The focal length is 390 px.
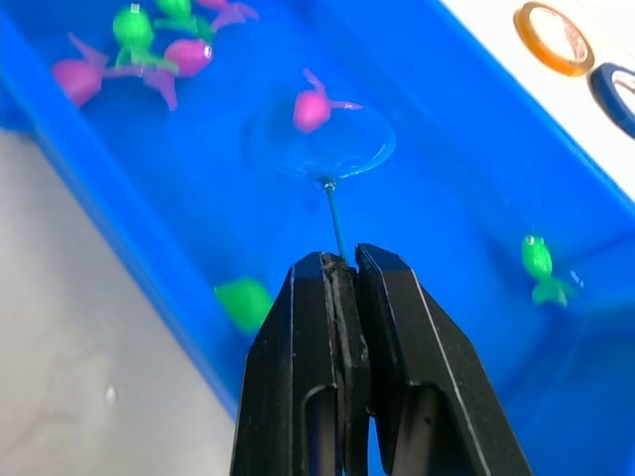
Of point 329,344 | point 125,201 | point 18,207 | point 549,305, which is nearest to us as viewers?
point 329,344

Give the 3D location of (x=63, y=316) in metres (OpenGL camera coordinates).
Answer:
(-0.095, -0.030, -0.143)

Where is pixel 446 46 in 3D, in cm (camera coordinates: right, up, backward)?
(6.7, 9.8, -20.1)

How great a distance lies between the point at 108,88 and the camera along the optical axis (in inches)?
6.75

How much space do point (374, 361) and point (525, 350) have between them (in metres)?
0.170

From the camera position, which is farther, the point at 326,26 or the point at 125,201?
the point at 326,26

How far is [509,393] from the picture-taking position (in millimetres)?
183

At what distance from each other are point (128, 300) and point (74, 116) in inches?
2.89

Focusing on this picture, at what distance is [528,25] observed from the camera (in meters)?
0.407

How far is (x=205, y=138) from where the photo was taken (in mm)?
183

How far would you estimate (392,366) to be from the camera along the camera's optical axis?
60 mm

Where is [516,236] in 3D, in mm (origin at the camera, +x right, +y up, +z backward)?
(112, -1, -219)

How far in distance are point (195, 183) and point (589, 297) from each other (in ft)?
0.681

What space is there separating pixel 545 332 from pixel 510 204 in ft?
0.233

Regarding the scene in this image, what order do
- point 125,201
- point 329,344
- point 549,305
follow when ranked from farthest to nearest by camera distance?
point 549,305 → point 125,201 → point 329,344

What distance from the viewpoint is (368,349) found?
71mm

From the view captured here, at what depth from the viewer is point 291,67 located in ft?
0.718

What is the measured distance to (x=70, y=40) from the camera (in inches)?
6.62

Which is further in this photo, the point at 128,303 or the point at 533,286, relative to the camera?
the point at 533,286

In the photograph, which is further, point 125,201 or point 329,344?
point 125,201

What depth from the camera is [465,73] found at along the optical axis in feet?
0.663

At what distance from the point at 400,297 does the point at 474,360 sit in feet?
0.051

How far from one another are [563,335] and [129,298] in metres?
0.207
